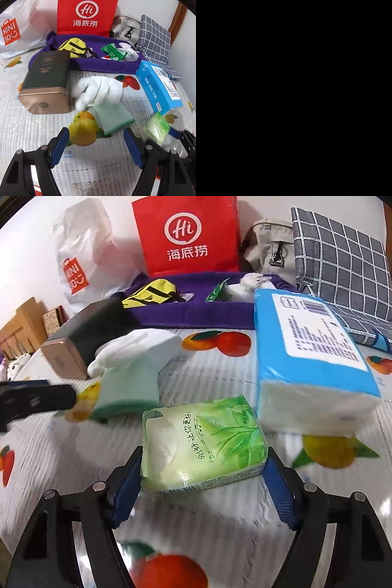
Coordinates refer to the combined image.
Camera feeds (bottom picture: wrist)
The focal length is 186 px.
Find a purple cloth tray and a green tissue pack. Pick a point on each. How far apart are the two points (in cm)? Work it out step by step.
Purple cloth tray: pixel (189, 313), depth: about 22.9 cm
Green tissue pack: pixel (204, 443), depth: about 10.4 cm
Gap in the image plane: about 14.2 cm
Depth gap = 22.9 - 10.4 = 12.5 cm
Straight-line distance = sqrt(gap in the image plane^2 + depth gap^2) = sqrt(14.2^2 + 12.5^2) = 18.9 cm
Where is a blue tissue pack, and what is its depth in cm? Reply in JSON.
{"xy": [309, 358], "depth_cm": 9.8}
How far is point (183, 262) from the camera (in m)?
0.345
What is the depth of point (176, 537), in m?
0.092
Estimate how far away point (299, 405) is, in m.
0.103
